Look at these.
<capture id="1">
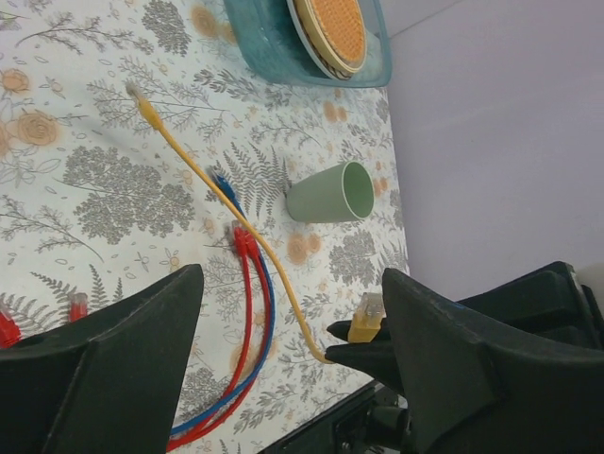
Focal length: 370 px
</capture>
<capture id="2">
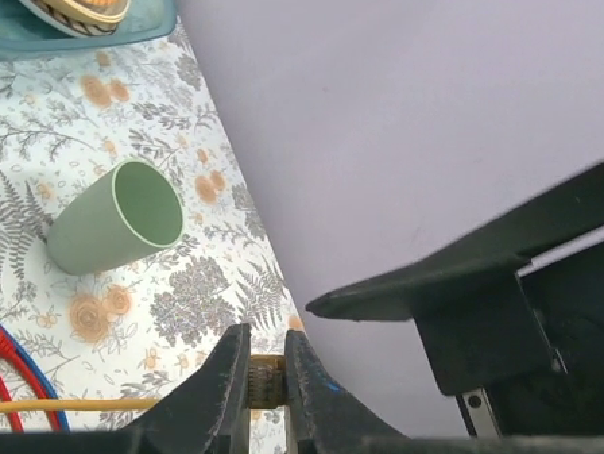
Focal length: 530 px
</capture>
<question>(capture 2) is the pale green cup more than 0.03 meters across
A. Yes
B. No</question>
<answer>A.</answer>
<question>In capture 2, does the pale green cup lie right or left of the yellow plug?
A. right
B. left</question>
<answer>B.</answer>
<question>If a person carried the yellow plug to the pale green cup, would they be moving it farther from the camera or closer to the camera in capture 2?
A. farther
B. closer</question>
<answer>A.</answer>
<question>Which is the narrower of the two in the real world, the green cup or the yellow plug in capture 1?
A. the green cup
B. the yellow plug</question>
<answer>B.</answer>
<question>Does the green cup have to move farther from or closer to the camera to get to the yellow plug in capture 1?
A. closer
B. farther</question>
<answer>A.</answer>
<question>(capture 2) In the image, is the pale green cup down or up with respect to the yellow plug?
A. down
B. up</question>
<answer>B.</answer>
